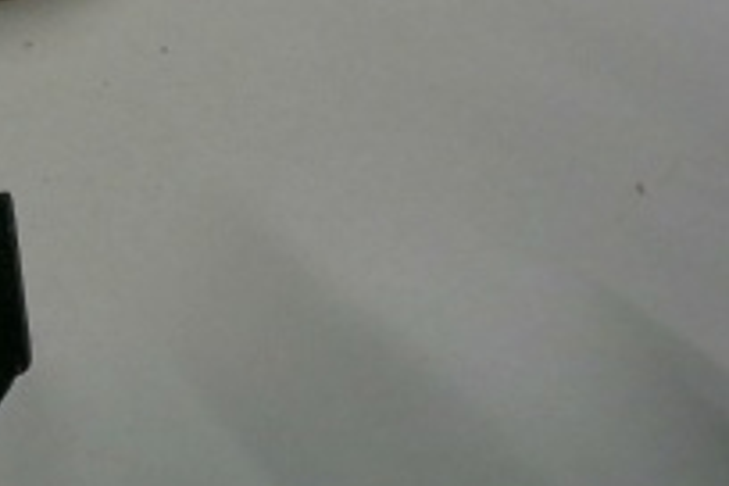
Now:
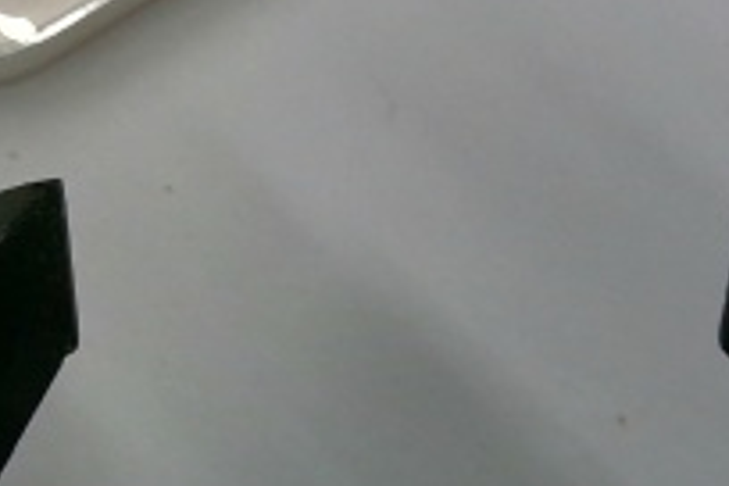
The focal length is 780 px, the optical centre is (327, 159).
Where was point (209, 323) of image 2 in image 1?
[199, 151]
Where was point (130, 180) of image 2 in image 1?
[129, 49]
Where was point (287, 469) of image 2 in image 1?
[276, 266]
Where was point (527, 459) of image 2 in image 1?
[533, 235]
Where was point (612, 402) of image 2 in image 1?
[629, 174]
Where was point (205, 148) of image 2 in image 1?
[198, 15]
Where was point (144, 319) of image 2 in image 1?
[139, 156]
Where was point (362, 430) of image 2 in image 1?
[353, 226]
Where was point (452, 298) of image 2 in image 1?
[444, 103]
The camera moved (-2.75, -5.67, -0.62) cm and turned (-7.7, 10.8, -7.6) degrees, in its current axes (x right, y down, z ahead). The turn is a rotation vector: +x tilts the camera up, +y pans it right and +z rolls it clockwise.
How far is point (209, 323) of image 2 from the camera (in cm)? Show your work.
In image 1: (199, 151)
Lens distortion: small
Corrected for the turn = (199, 151) rotated by (7.7, -10.8, 7.6) degrees = (48, 14)
Disparity in y = 14 - 323 = -309 px
Pixels from centre = 14 - 159 = -145 px
Depth = (focal length × move down - pixels from centre × move ahead) / disparity = (780 × (-5.67) - (-145) × (-0.62)) / (-309) = (-4422.6 - 89.9) / (-309) = -4512.5 / (-309) = 14.6 cm
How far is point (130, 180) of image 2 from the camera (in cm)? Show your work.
In image 1: (129, 49)
Lens distortion: small
Corrected for the turn = (129, 49) rotated by (7.7, -10.8, 7.6) degrees = (-21, -111)
Disparity in y = -111 - 180 = -291 px
Pixels from centre = -111 - 159 = -270 px
Depth = (focal length × move down - pixels from centre × move ahead) / disparity = (780 × (-5.67) - (-270) × (-0.62)) / (-291) = (-4422.6 - 167.4) / (-291) = -4590 / (-291) = 15.8 cm
